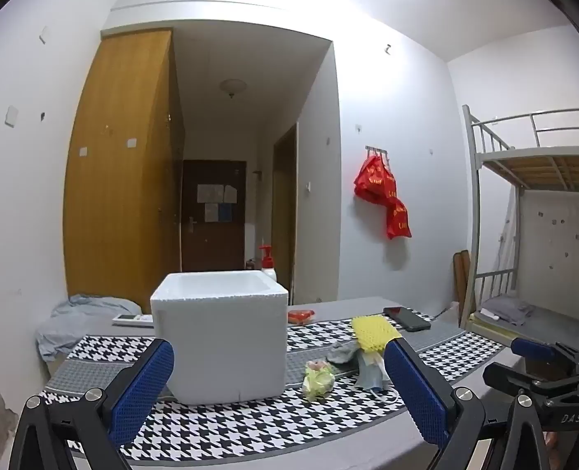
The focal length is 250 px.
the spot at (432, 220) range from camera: 6.5 feet
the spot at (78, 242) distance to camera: 3.9 feet
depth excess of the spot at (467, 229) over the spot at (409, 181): 1.1 feet
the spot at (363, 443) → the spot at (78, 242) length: 5.7 feet
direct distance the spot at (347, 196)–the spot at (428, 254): 3.2 feet
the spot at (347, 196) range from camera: 5.5 feet
